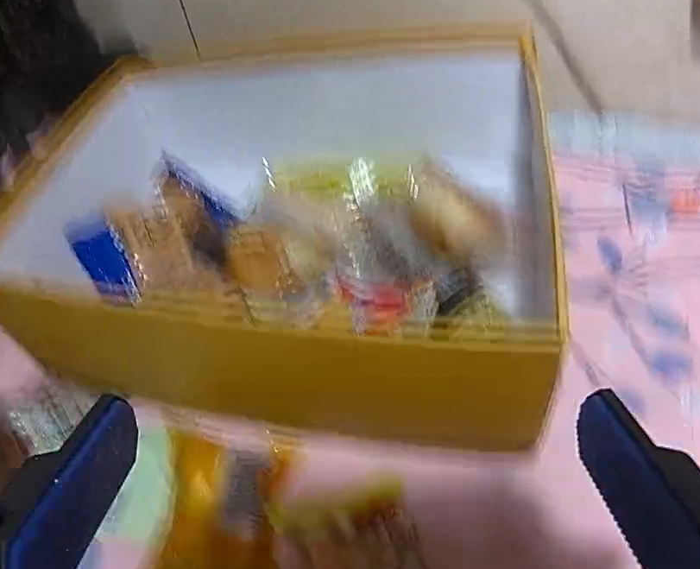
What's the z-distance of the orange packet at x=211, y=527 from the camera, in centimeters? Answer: 22.1 cm
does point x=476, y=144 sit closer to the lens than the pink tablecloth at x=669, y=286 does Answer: No
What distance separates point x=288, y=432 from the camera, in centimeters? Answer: 27.7 cm
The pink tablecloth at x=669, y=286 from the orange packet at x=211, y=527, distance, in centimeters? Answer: 29.8 cm
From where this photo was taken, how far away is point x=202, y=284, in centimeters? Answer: 30.3 cm
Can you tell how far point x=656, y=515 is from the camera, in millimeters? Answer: 71 mm
